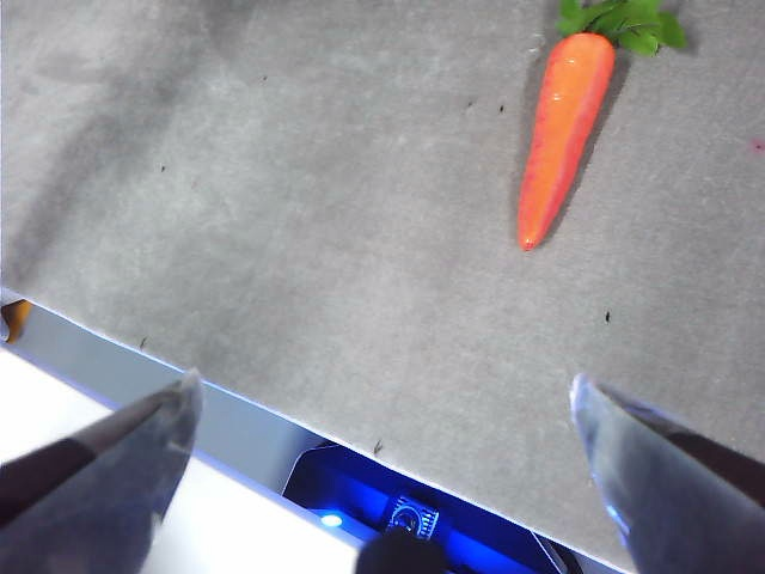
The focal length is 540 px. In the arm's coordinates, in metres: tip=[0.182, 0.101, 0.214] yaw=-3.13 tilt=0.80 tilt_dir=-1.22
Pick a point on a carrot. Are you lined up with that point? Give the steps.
Carrot: pixel (564, 130)
Going straight down, the gripper lands at: (501, 452)
Gap right in the image ≈ 0.055 m
Gap up in the image ≈ 0.187 m
Image right, in the arm's axes = (cos(yaw), sin(yaw)) = (cos(-3.13), sin(-3.13)) = (-1.000, -0.012)
Image up, in the arm's axes = (-sin(yaw), cos(yaw)) = (0.012, -1.000)
Move = gap right × image right + gap up × image up = 0.055 × (-1.000, -0.012) + 0.187 × (0.012, -1.000) = (-0.053, -0.188) m
Target = tip + move = (0.182, 0.101) + (-0.053, -0.188) = (0.129, -0.087) m
Distance to move = √((-0.053)² + (-0.188)²) = 0.195 m
Lined up (within 0.02 m)? 0.195 ≥ 0.02, so no
